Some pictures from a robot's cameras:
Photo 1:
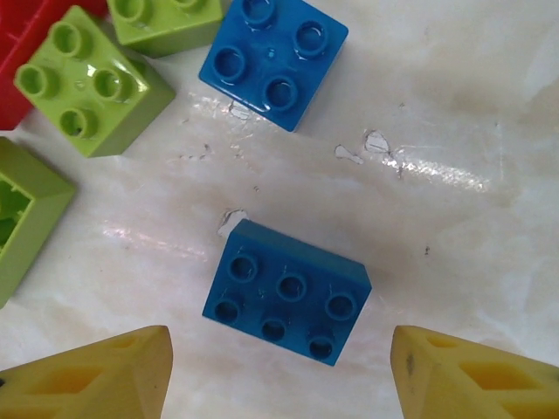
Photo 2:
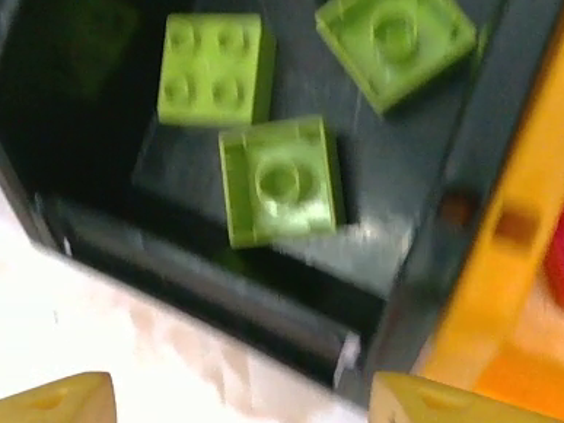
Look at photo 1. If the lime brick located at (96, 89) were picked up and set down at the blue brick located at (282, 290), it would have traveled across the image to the right.
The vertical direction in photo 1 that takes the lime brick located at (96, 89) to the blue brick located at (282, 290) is down.
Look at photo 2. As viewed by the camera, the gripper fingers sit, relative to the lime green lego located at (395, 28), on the left.
